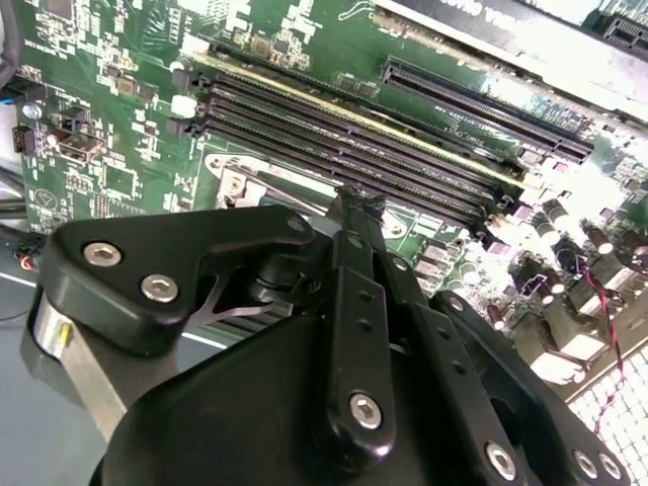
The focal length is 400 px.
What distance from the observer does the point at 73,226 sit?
0.074 m

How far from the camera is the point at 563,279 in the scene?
0.671ft

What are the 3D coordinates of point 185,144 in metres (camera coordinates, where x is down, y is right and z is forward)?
(-0.045, -0.064, 0.187)

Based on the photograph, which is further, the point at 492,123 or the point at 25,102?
the point at 25,102

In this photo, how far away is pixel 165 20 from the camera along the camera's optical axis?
0.158 meters

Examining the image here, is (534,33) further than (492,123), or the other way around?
(492,123)

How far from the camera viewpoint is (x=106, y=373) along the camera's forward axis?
0.065 m

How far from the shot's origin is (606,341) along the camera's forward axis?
0.633 feet

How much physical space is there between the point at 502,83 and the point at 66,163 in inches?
8.11

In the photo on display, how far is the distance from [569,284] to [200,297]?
194mm

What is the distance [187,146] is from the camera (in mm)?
188

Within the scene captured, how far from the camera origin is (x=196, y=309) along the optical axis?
9.3 centimetres

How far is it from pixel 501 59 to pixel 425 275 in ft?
0.425

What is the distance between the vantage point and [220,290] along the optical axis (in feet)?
0.326

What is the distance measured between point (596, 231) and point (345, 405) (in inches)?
7.14

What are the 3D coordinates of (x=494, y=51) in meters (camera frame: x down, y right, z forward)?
(-0.043, 0.039, 0.090)

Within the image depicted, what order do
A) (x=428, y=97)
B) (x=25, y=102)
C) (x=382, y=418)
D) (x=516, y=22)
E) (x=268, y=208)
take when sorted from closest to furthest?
1. (x=382, y=418)
2. (x=516, y=22)
3. (x=268, y=208)
4. (x=428, y=97)
5. (x=25, y=102)

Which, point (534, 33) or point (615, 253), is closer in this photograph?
point (534, 33)

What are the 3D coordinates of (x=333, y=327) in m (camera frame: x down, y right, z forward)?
(0.017, 0.002, 0.078)

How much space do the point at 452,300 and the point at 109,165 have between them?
0.569ft

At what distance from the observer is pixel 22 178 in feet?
0.756

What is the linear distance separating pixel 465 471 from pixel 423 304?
5.1 centimetres

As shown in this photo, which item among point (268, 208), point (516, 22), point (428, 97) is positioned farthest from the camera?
point (428, 97)
